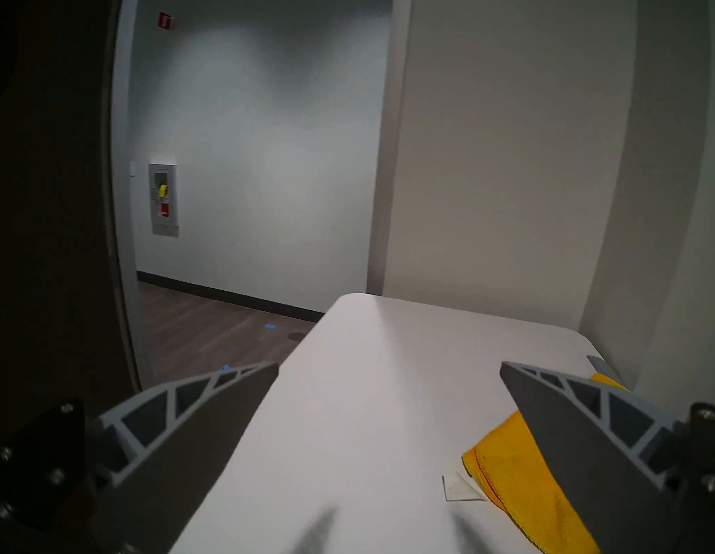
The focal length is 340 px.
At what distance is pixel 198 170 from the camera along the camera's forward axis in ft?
8.987

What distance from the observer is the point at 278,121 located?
7.838 ft

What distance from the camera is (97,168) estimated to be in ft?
3.082

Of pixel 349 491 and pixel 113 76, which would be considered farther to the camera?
pixel 113 76

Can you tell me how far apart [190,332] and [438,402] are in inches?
100.61

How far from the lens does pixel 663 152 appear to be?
39.5cm

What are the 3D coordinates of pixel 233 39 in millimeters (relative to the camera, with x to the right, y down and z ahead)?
(-942, -1757, 2309)

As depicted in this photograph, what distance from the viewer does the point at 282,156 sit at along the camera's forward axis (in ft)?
8.078

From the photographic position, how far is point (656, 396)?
0.390 metres

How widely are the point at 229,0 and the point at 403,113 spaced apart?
2581mm

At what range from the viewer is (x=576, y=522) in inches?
8.38

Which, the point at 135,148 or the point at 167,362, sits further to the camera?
the point at 135,148

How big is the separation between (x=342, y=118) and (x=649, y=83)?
2.039 m

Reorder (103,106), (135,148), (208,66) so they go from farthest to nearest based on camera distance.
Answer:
(135,148) > (208,66) > (103,106)

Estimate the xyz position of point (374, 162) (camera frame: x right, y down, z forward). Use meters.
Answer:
(0.110, -0.780, 2.259)

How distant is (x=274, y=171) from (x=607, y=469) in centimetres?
268.3

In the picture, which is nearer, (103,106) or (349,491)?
(349,491)

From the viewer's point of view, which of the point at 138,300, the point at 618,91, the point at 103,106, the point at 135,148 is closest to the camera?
the point at 618,91

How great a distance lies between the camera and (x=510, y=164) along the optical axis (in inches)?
24.01

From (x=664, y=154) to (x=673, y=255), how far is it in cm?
16.0

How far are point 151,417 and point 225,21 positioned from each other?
3100mm

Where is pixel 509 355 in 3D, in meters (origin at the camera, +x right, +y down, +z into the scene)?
(0.233, 0.121, 0.491)

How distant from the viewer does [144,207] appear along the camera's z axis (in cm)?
306.8
